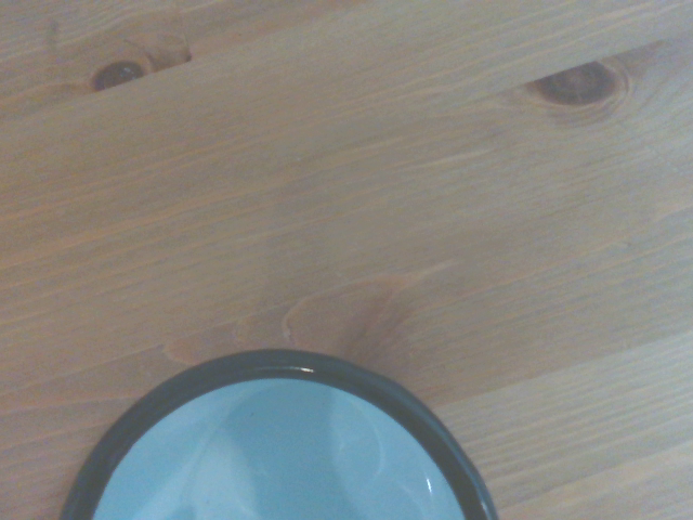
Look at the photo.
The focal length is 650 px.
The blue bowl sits 8.0 inches from the camera.
